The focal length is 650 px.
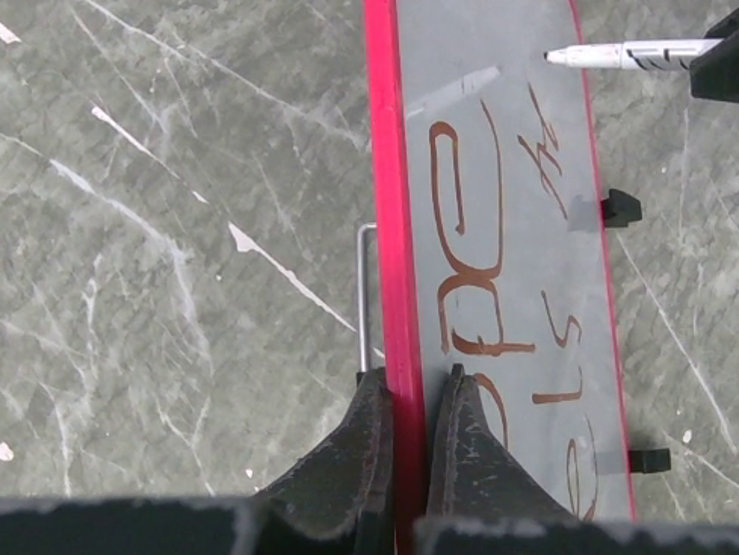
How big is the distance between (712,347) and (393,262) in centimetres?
33.7

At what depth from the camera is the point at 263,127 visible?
42.3cm

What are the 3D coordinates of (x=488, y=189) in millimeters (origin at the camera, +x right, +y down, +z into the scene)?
(35, -25, 185)

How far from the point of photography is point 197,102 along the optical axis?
1.403 ft

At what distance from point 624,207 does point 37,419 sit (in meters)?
0.361

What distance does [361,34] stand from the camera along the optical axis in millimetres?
434

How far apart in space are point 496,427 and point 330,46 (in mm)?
331

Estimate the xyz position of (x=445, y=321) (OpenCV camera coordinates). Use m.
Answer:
(0.017, 0.010, 0.143)

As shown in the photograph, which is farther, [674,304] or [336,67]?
[336,67]

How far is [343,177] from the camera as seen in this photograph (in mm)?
415

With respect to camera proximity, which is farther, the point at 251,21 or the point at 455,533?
the point at 251,21

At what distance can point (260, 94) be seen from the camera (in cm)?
42.7

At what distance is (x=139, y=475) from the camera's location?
38.4 centimetres

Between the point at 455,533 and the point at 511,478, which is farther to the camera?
the point at 511,478

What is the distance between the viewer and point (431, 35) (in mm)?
161

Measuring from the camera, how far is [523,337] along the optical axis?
0.198 m

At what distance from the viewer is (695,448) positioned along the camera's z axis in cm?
37.4

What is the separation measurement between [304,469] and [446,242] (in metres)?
0.075

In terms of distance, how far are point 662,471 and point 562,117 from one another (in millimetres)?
216

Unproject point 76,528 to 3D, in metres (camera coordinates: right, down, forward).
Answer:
(-0.015, 0.013, 0.036)

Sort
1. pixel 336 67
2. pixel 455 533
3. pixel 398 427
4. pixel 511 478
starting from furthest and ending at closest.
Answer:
pixel 336 67
pixel 398 427
pixel 511 478
pixel 455 533

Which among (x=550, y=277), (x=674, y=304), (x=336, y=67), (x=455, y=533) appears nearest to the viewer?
(x=455, y=533)

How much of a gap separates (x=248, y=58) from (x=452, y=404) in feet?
1.198
